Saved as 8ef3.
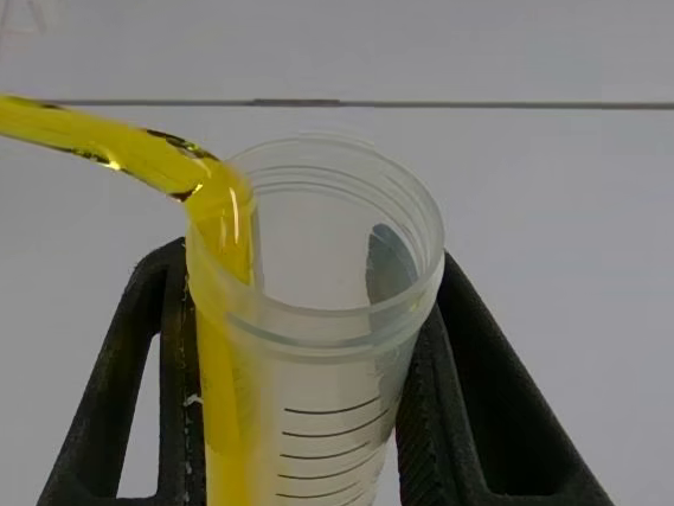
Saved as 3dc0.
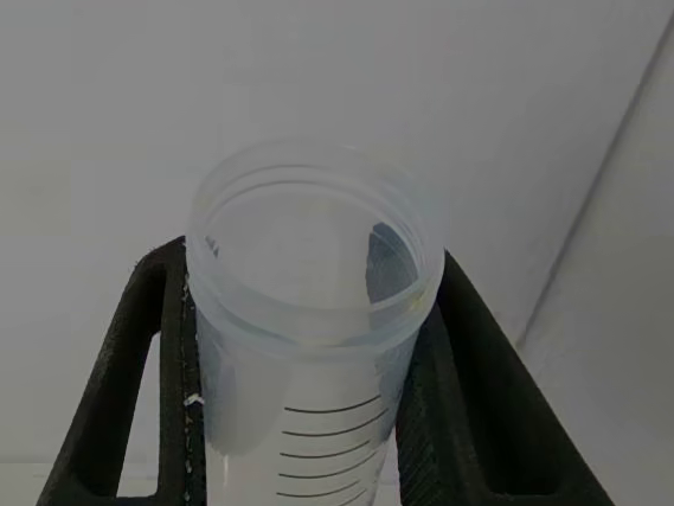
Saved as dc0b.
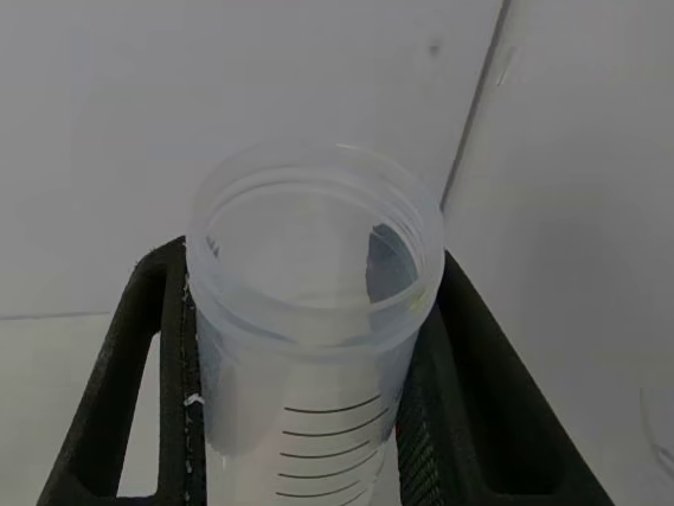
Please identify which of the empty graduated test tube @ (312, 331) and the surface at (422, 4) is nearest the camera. empty graduated test tube @ (312, 331)
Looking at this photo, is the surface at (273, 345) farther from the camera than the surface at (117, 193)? nope
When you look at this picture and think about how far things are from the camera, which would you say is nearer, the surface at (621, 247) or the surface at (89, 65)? surface at (621, 247)
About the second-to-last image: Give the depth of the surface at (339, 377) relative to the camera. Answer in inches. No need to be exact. 5
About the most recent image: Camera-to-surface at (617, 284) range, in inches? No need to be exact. 8
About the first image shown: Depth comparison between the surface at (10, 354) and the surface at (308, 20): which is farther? surface at (308, 20)
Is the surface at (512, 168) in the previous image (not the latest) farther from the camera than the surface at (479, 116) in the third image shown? yep
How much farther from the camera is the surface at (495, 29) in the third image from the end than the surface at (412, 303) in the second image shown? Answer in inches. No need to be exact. 12
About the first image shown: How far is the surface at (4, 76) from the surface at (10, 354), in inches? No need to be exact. 7
